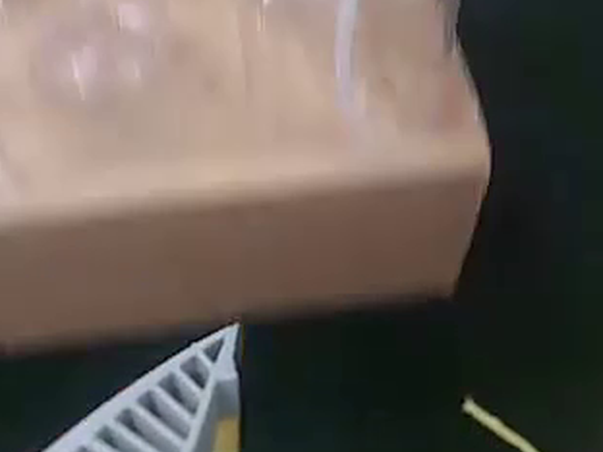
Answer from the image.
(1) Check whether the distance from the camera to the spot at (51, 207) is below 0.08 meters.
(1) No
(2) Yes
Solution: (1)
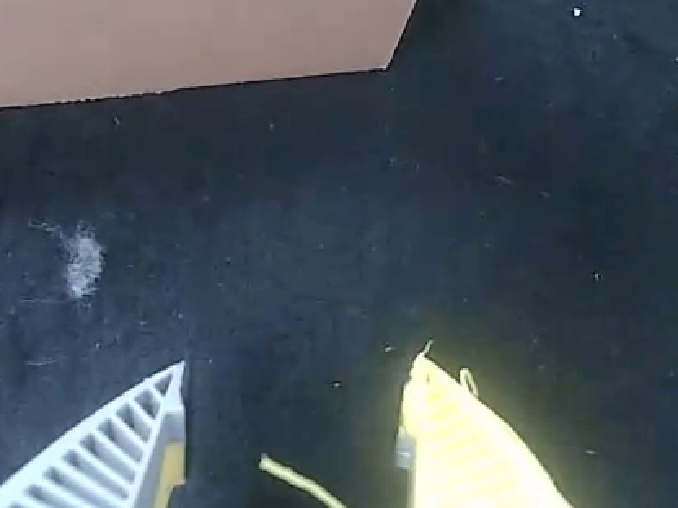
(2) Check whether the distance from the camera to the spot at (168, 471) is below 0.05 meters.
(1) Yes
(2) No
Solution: (2)
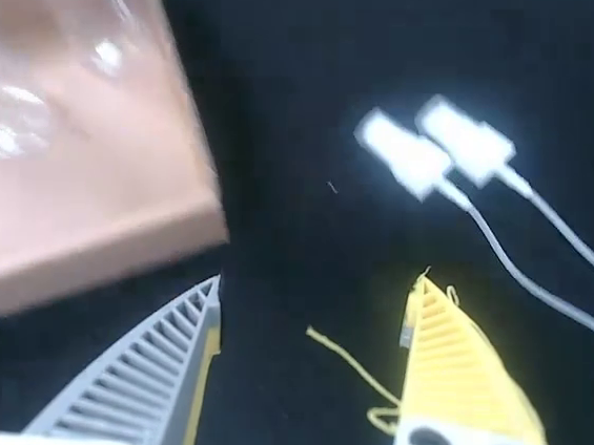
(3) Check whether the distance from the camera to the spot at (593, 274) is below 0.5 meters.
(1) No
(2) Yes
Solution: (2)
